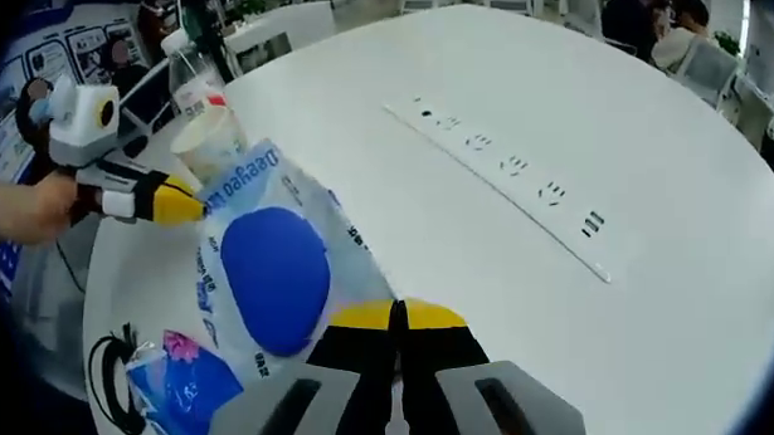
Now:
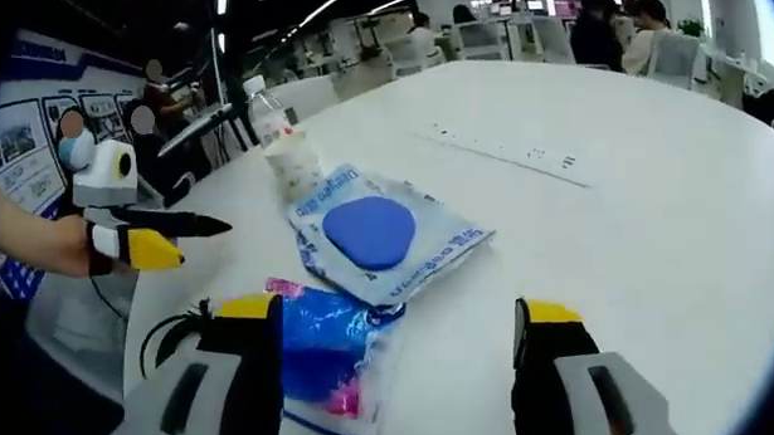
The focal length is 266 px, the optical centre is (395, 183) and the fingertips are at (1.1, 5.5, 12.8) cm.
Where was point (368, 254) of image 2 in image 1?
[258, 326]
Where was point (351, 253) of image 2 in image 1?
[242, 315]
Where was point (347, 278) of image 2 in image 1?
[236, 357]
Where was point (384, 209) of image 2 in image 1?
[294, 238]
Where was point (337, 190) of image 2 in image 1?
[249, 183]
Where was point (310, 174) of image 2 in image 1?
[229, 149]
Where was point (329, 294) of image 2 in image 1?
[223, 368]
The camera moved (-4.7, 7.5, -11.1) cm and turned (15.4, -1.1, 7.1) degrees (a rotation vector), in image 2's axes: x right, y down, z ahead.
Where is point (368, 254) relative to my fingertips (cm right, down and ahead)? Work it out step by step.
Same point in image 1: (258, 326)
Lens distortion: too large to triangulate
Depth by eye ≈ 21.6 cm
Right of the camera ≈ -2.3 cm
Down from the camera ≈ 6.0 cm
Offset = (right, down, depth) − fingertips = (-2.3, 6.0, 21.6) − (1.1, 5.5, 12.8) = (-3.4, 0.5, 8.8) cm
Between the fingers? no
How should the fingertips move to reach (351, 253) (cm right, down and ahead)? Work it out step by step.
Same point in image 1: (242, 315)
Lens distortion: too large to triangulate
Depth by eye ≈ 22.2 cm
Right of the camera ≈ -3.8 cm
Down from the camera ≈ 6.1 cm
Offset = (right, down, depth) − fingertips = (-3.8, 6.1, 22.2) − (1.1, 5.5, 12.8) = (-4.9, 0.6, 9.4) cm
Between the fingers? no
